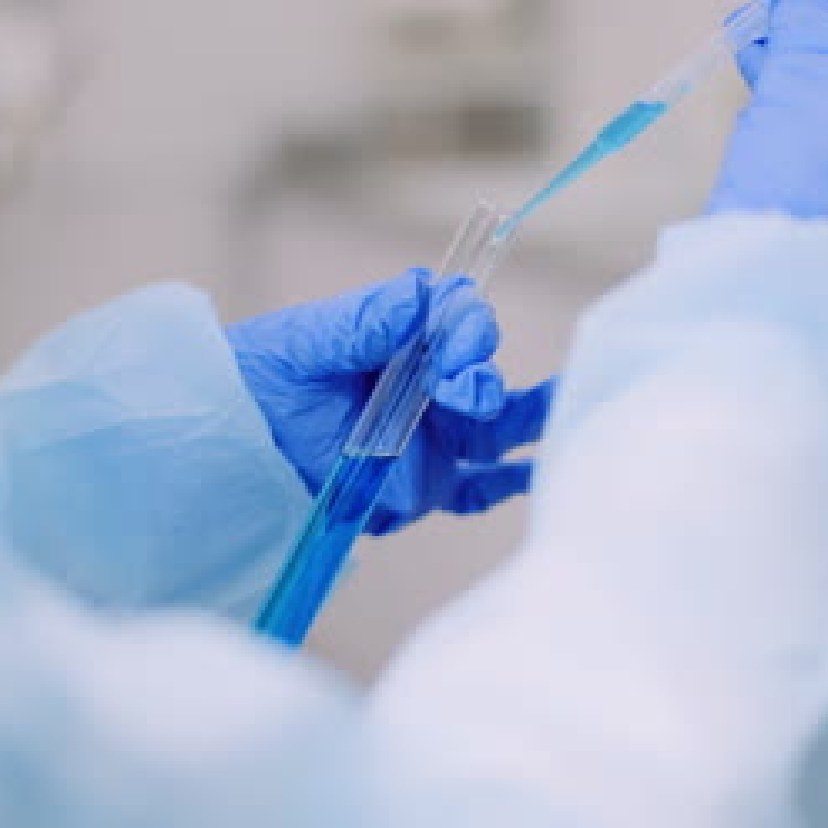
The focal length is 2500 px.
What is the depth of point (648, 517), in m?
0.661
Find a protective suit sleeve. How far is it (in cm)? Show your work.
Position in the image: (135, 460)
Edge pixels: (11, 370), (279, 568)
Span in the image = √((279 − 11)² + (568 − 370)²) = 333 px
Physical span ≈ 11.2 cm
Distance from the camera = focal length × physical span ÷ span in the image = 2500 × 11.2 ÷ 333 = 84.1 cm
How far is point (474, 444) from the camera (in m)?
0.931
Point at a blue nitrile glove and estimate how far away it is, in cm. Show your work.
Position in the image: (346, 370)
Edge pixels: (232, 326), (531, 464)
Span in the image = √((531 − 232)² + (464 − 326)²) = 329 px
Physical span ≈ 11.9 cm
Distance from the camera = focal length × physical span ÷ span in the image = 2500 × 11.9 ÷ 329 = 90.4 cm
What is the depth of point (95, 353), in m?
0.849
